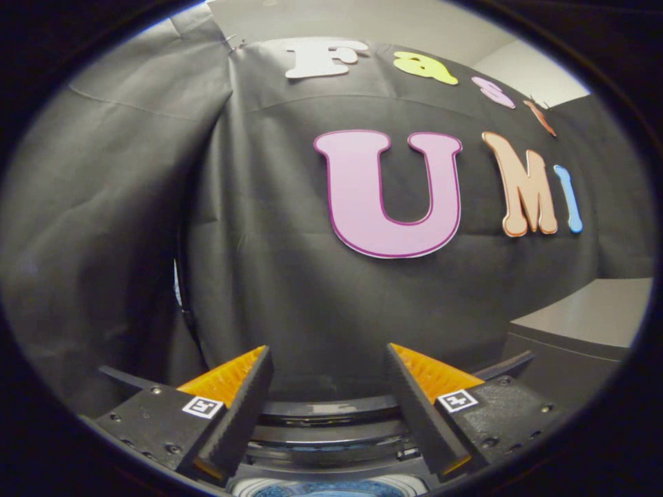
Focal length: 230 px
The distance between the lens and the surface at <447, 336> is 37.7 centimetres.
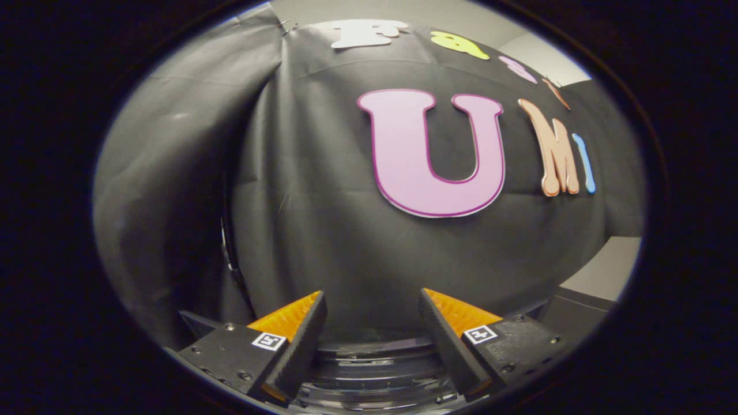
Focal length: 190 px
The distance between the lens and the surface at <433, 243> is 30.3 centimetres.
